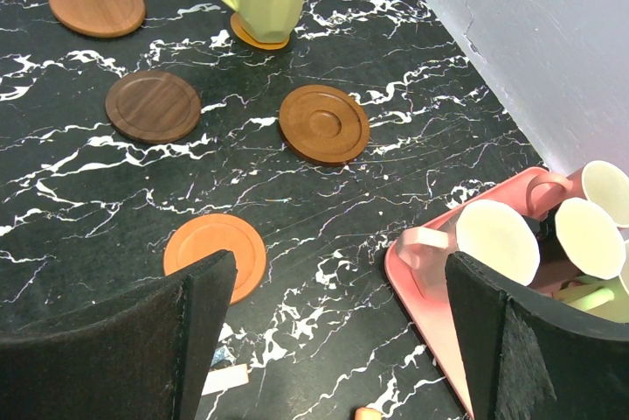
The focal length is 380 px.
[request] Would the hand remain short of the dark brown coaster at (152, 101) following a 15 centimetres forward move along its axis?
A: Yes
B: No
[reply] A
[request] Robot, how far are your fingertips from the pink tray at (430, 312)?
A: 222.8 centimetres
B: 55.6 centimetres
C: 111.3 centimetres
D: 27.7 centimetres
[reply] D
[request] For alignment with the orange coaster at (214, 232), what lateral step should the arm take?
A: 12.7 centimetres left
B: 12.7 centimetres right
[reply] A
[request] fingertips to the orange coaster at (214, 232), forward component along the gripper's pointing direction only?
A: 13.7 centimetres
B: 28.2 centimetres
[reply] A
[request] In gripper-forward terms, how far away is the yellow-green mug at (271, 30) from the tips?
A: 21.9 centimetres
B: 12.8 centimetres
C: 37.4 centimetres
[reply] C
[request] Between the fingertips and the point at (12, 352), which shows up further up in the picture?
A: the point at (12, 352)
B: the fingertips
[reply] B
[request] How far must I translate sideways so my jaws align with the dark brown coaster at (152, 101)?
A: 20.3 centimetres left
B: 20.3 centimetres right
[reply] A
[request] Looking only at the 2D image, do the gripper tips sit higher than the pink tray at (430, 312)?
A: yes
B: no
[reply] A
